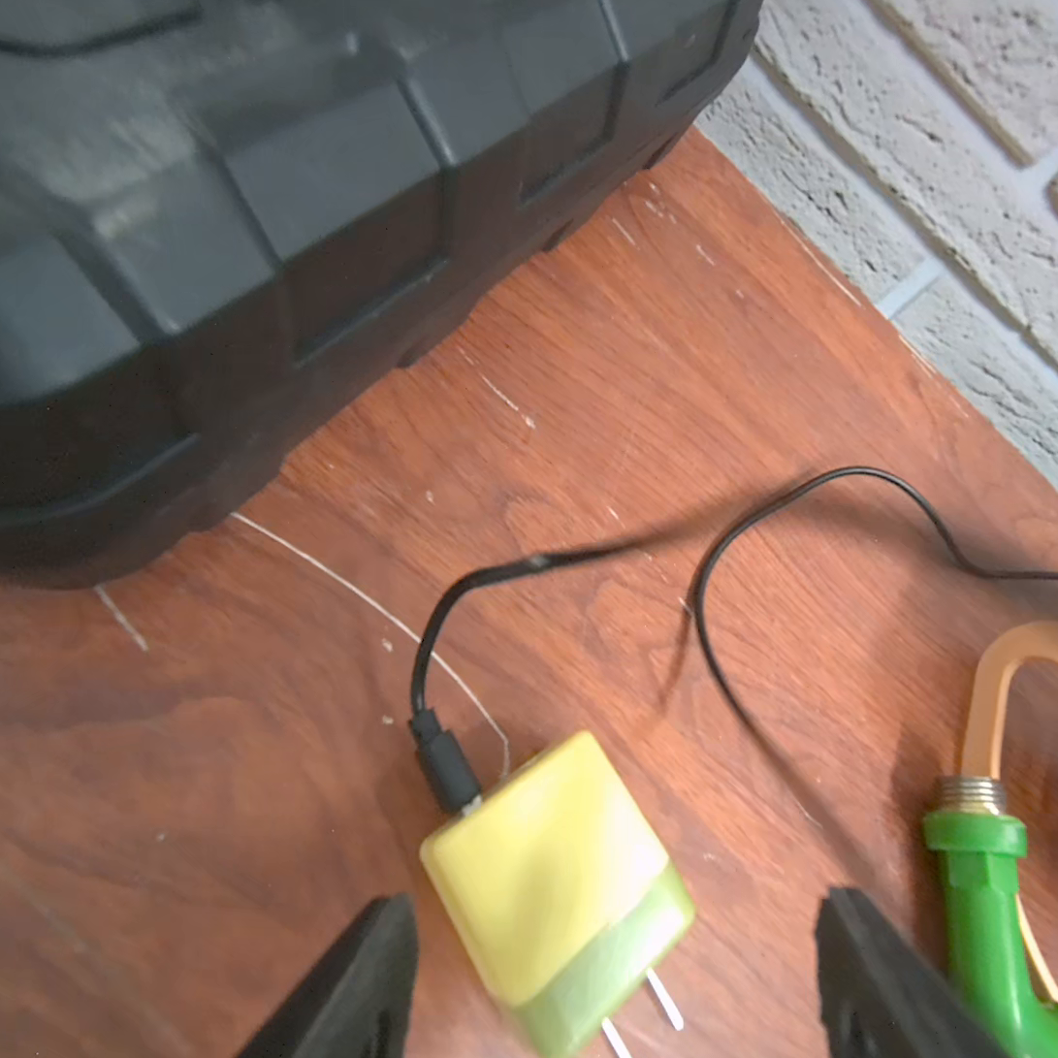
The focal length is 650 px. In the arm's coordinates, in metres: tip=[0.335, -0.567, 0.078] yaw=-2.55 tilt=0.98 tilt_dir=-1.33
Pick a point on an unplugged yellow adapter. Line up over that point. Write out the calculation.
Unplugged yellow adapter: at (552, 852)
Where the gripper would land: (536, 890)
Offset right in the image ~ 0.003 m
Offset up in the image ~ 0.006 m
Image right, in the arm's axes = (cos(yaw), sin(yaw)) = (cos(-2.55), sin(-2.55)) = (-0.830, -0.558)
Image up, in the arm's axes = (-sin(yaw), cos(yaw)) = (0.558, -0.830)
Move = offset right * image right + offset up * image up = 0.003 * (-0.830, -0.558) + 0.006 * (0.558, -0.830) = (0.001, -0.007) m
Goal = tip + move = (0.335, -0.567) + (0.001, -0.007) = (0.336, -0.574) m
Distance to move = sqrt(0.001**2 + (-0.007)**2) = 0.007 m
Lined up before the move (within 0.02 m)? 0.007 < 0.02, so yes
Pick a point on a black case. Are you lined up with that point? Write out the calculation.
Black case: at (108, 198)
Where the gripper would land: (536, 890)
Offset right in the image ~ -0.081 m
Offset up in the image ~ 0.077 m
Image right, in the arm's axes = (cos(yaw), sin(yaw)) = (cos(-2.55), sin(-2.55)) = (-0.830, -0.558)
Image up, in the arm's axes = (-sin(yaw), cos(yaw)) = (0.558, -0.830)
Move = offset right * image right + offset up * image up = -0.081 * (-0.830, -0.558) + 0.077 * (0.558, -0.830) = (0.110, -0.019) m
Goal = tip + move = (0.335, -0.567) + (0.110, -0.019) = (0.445, -0.586) m
Distance to move = sqrt(0.110**2 + (-0.019)**2) = 0.112 m
Lined up (within 0.02 m)? 0.112 >= 0.02, so no
